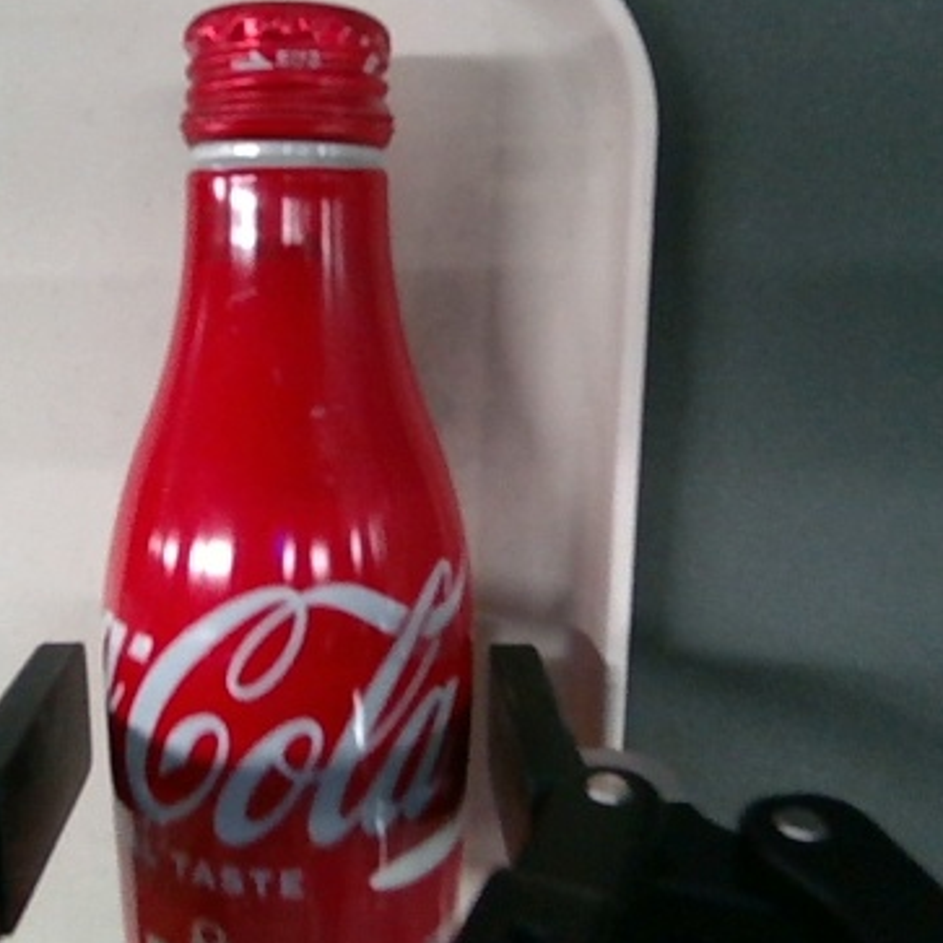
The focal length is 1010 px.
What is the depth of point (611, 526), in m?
0.158
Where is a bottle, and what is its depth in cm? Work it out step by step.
Position in the image: (287, 578)
Edge pixels: (128, 484), (450, 484)
Apparent size = 450 − 128 = 322 px
Real size ≈ 4.3 cm
Depth = focal length × real size ÷ apparent size = 1010 × 4.3 ÷ 322 = 13.5 cm
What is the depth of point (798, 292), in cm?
15.2
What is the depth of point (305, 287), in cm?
12.8
